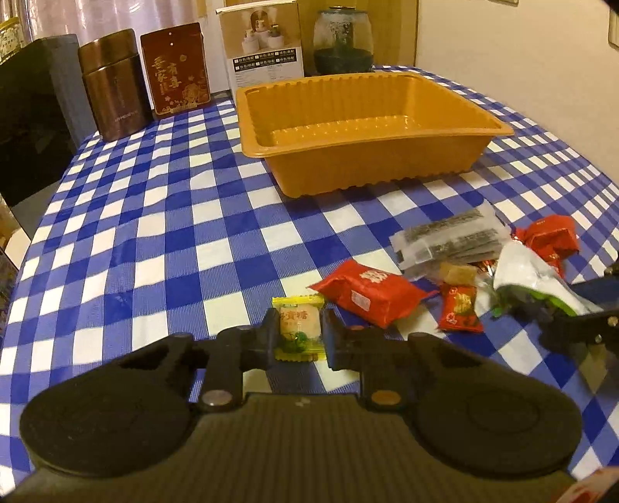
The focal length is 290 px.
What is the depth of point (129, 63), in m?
0.352
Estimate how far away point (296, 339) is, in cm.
14.2
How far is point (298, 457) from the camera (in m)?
0.043
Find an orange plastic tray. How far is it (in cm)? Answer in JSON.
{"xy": [387, 135], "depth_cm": 21.0}
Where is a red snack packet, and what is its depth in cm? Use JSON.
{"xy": [377, 296], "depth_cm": 15.0}
